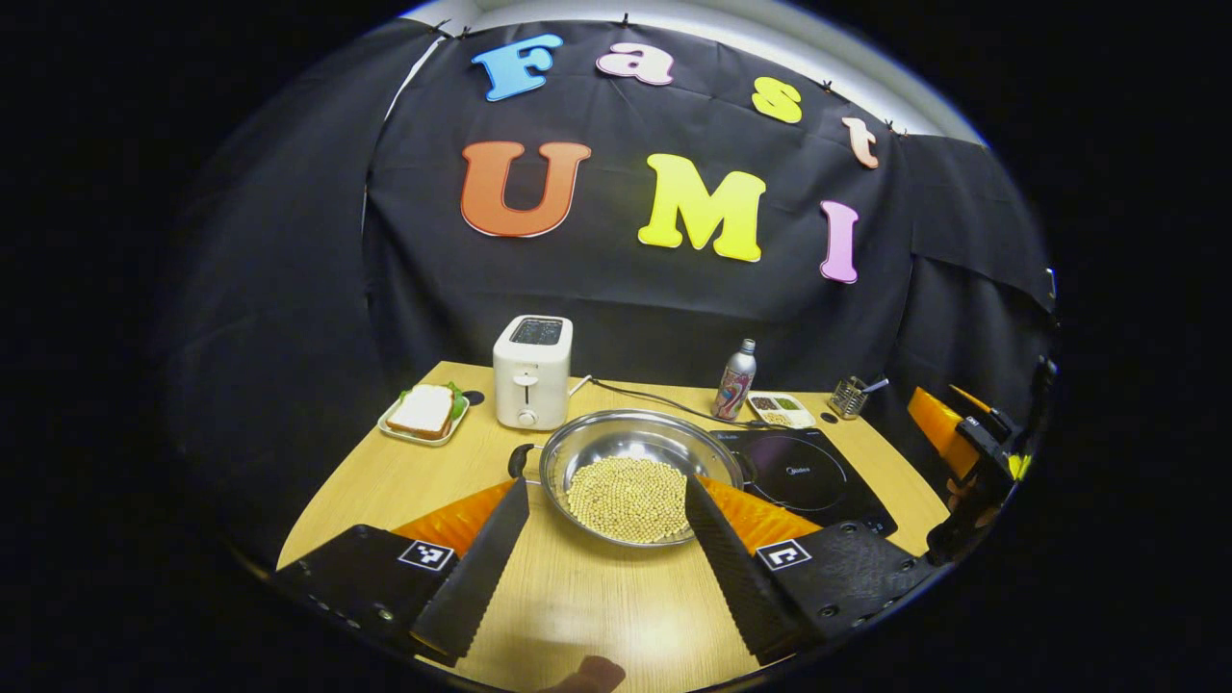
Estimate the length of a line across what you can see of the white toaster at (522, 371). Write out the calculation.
Actual size ≈ 11.4 cm
Edges: (493, 369), (569, 375)
Size in the image = √((569 - 493)² + (375 - 369)²) = 76 px
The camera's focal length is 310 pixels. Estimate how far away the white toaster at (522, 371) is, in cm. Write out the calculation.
Depth = focal length × actual size / size in the image = 310 × 11.4 / 76 = 46.5 cm
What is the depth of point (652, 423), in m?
0.438
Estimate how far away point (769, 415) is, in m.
0.560
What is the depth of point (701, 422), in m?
0.548
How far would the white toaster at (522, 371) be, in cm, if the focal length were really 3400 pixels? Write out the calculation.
Depth = focal length × actual size / size in the image = 3400 × 11.4 / 76 = 510.0 cm
